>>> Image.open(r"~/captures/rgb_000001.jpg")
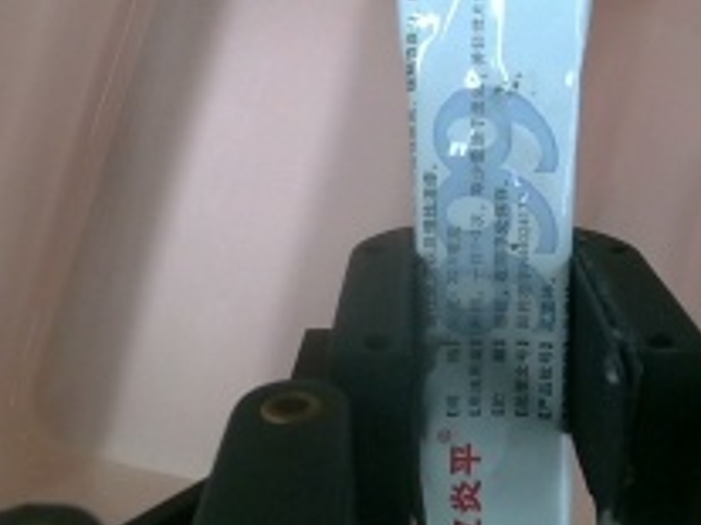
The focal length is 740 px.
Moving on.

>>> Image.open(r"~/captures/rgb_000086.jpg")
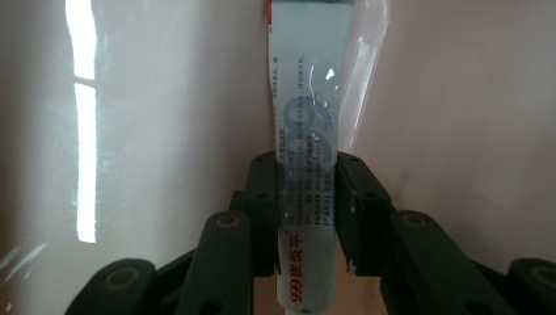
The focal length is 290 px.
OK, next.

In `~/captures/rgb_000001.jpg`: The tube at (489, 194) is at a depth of 92 millimeters.
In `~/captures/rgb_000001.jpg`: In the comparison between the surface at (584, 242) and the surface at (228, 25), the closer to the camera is the surface at (584, 242).
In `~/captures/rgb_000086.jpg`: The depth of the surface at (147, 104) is 104 millimeters.
